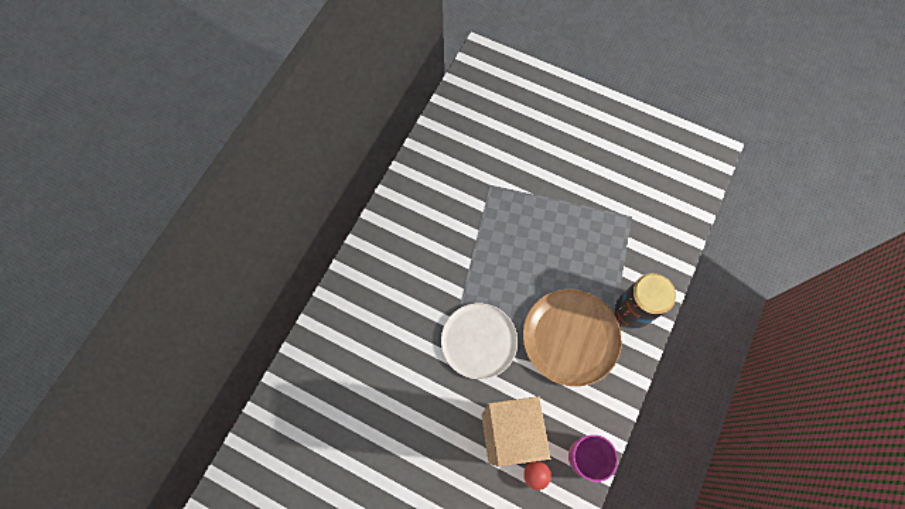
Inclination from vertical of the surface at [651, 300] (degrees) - 89 degrees
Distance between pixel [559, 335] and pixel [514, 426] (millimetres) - 293mm
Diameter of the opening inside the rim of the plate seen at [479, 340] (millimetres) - 128mm
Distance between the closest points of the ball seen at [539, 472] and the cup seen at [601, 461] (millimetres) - 35mm
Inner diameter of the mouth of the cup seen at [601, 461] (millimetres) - 63mm
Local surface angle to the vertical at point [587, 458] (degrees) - 90 degrees
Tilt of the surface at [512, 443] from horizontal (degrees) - 0 degrees
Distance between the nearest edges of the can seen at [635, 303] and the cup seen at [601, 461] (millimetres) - 195mm
